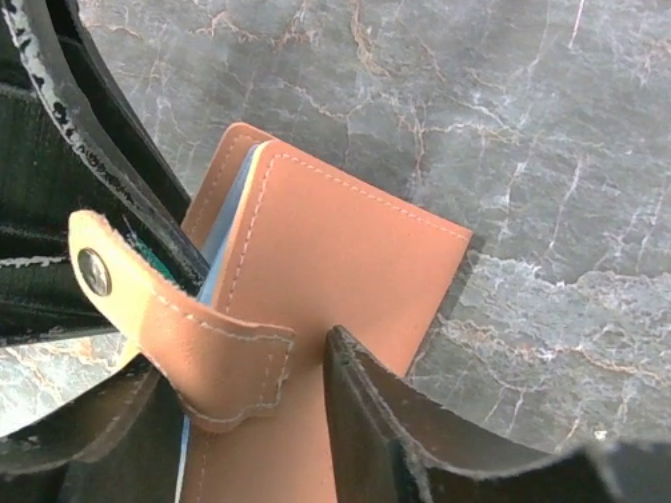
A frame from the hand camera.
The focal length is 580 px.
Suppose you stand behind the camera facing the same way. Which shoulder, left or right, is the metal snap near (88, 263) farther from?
right
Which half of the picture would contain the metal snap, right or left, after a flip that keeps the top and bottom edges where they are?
right
